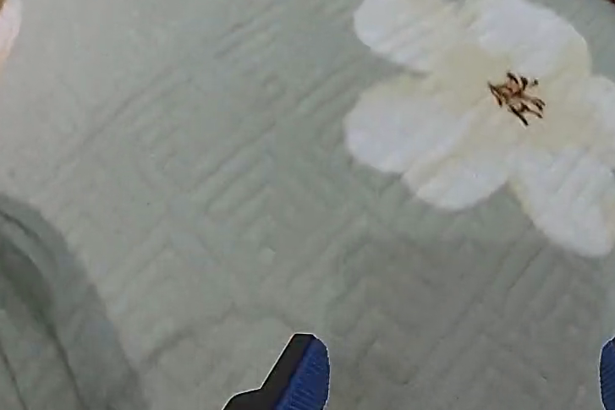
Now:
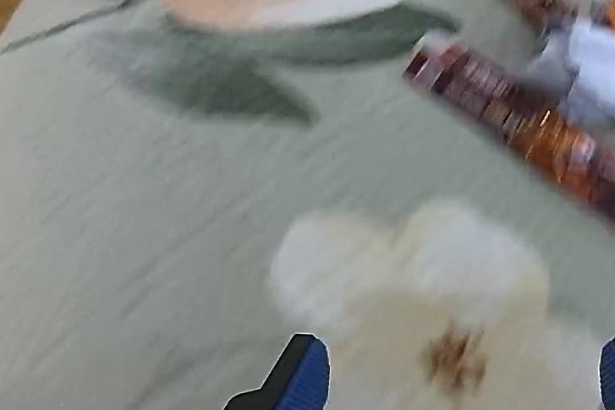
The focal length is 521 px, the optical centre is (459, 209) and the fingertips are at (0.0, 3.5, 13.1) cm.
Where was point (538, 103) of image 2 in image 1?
out of view
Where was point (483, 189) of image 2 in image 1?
out of view
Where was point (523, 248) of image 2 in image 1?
[564, 24]
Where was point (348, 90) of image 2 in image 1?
out of view
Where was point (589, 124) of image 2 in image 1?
out of view
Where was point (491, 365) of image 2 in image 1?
[548, 102]
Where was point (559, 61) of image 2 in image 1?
out of view
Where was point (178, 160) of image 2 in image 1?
out of view
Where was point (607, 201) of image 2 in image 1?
out of view
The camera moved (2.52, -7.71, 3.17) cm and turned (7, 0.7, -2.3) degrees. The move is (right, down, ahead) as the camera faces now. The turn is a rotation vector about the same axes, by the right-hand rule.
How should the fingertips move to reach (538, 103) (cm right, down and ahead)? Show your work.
In image 1: out of view, so can't triangulate
Depth ≈ 24.9 cm
Right of the camera ≈ 3.9 cm
Down from the camera ≈ -5.2 cm
Offset = (right, down, depth) − fingertips = (3.9, -5.2, 24.9) − (0.0, 3.5, 13.1) = (3.9, -8.7, 11.8) cm
Would the fingertips close on that exact spot? no
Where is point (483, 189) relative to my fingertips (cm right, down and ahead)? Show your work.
In image 1: out of view, so can't triangulate
Depth ≈ 23.4 cm
Right of the camera = (x − centre x) × depth ÷ focal length = (483 − 459) × 23.4 ÷ 521 = 1.1 cm
Down from the camera = (y − centre y) × depth ÷ focal length = (189 − 209) × 23.4 ÷ 521 = -0.9 cm
Offset = (right, down, depth) − fingertips = (1.1, -0.9, 23.4) − (0.0, 3.5, 13.1) = (1.1, -4.4, 10.3) cm
Would the fingertips close on that exact spot? no
